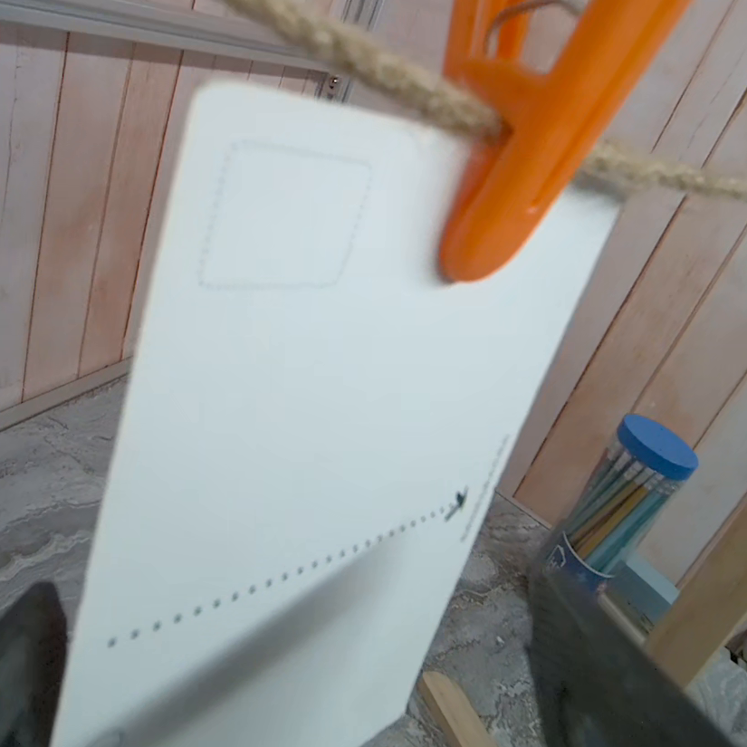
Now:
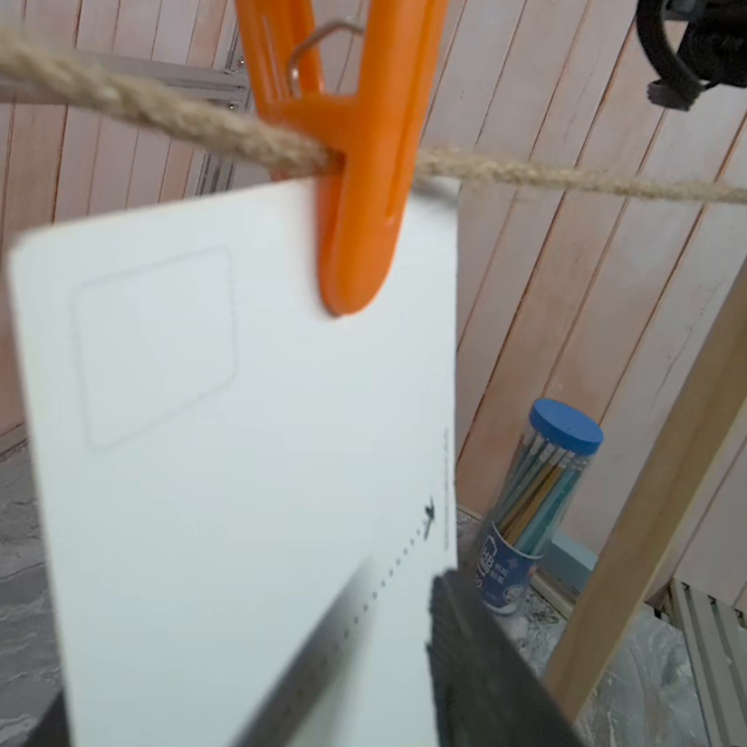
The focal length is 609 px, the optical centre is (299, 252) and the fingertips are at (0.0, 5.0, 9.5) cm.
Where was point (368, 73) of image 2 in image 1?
[570, 56]
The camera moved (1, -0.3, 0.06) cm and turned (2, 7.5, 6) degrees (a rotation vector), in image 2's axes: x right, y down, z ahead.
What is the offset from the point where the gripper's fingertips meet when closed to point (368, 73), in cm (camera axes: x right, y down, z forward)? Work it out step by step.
Same point in image 1: (570, 56)
Lens distortion: small
Corrected for the turn = (570, 56) rotated by (-2, -7.5, -6) degrees = (458, 66)
Shift in x = 458 - 368 = 90 px
Pixels from centre = 458 - 299 = 159 px
Depth = (focal length · move right - pixels from centre · move ahead) / shift = (609 · 1 - 159 · 0.06) / 90 = (609 - 9.54) / 90 = 599.46 / 90 = 6.7 cm
Right of the camera ≈ 0.8 cm
Down from the camera ≈ -1.8 cm
From the fingertips = (right, down, depth) - fingertips = (0.8, -1.8, 6.7) - (0.0, 5.0, 9.5) = (0.8, -6.8, -2.8) cm
Would the fingertips close on that exact spot? no
